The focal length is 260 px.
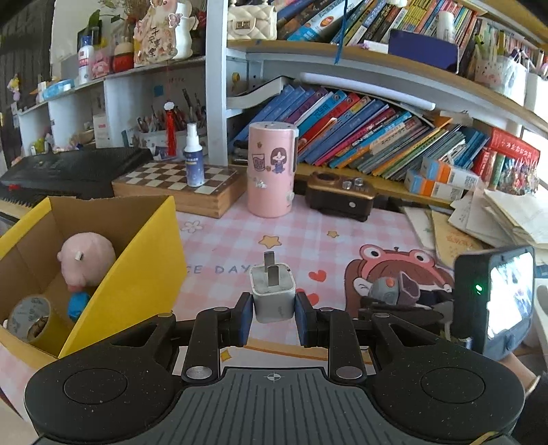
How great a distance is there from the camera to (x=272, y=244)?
39.5 cm

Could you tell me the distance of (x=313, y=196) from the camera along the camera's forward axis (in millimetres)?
467

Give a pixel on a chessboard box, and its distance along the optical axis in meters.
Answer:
(178, 188), 0.443 meters

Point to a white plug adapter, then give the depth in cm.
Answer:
(273, 294), 12.8 cm

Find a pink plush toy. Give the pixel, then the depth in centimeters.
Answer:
[89,260], 23.9 centimeters

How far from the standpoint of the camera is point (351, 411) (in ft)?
0.15

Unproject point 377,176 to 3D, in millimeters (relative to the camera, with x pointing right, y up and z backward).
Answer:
(245, 144, -568)

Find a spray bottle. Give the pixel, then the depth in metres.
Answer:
[194,156], 0.415 metres

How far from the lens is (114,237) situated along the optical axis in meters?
0.30

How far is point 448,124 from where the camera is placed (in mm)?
461

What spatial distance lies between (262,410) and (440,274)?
402 millimetres

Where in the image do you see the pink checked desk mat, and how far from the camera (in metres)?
(308, 236), 0.416 metres

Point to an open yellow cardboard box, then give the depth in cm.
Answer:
(137, 274), 20.0 cm

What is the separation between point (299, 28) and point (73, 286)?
59.1 centimetres

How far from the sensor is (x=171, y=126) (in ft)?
1.77

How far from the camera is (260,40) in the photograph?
15.44 inches

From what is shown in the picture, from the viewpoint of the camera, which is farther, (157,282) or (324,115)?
(324,115)

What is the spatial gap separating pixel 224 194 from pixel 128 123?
21.77 inches

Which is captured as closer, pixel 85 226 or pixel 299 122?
pixel 85 226

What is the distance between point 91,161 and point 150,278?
0.60m

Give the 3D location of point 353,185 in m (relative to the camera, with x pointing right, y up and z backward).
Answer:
(0.150, 0.097, -0.467)

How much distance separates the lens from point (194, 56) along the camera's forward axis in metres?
0.46

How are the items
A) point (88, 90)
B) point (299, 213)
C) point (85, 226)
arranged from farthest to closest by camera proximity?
point (88, 90) > point (299, 213) > point (85, 226)
